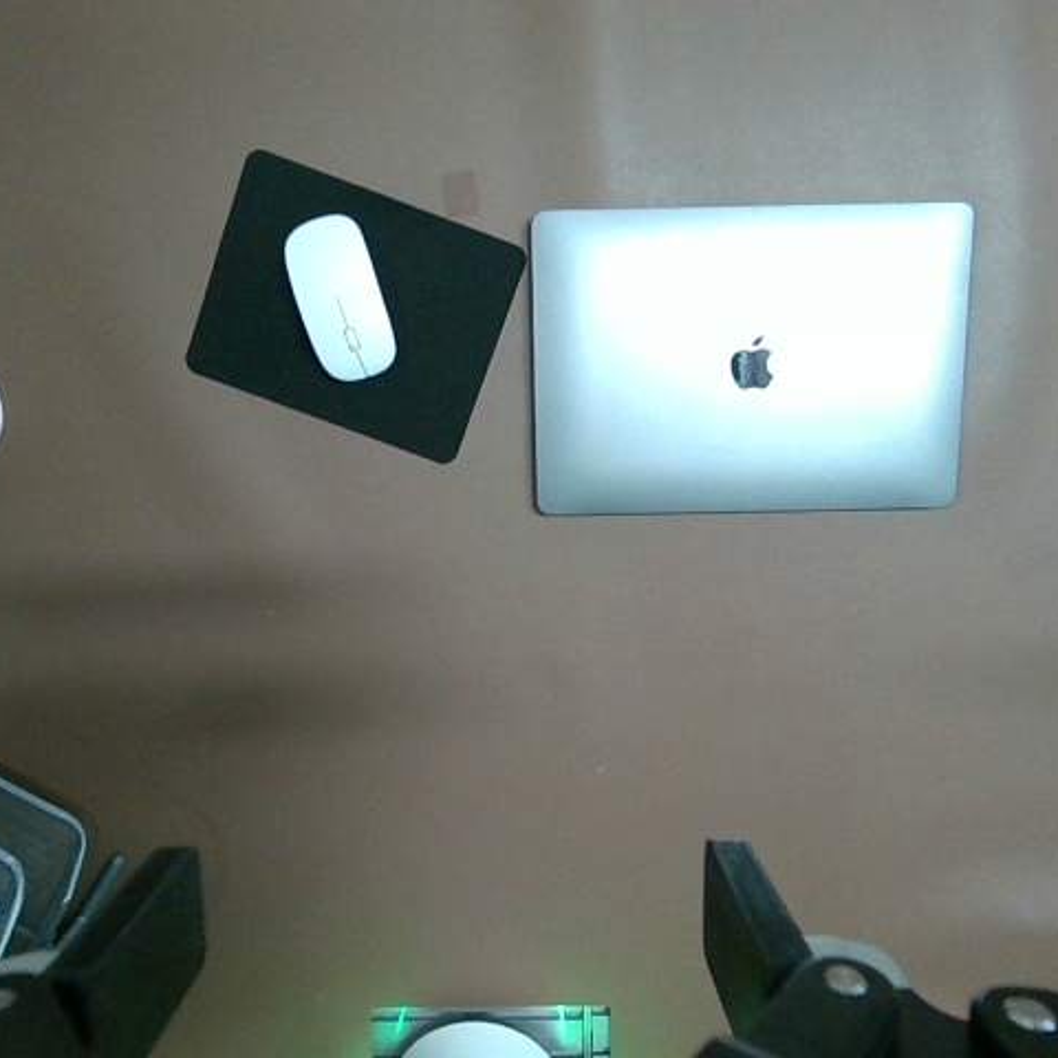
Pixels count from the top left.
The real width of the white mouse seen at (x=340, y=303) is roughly 5.6cm.
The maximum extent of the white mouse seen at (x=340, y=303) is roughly 11.3cm.
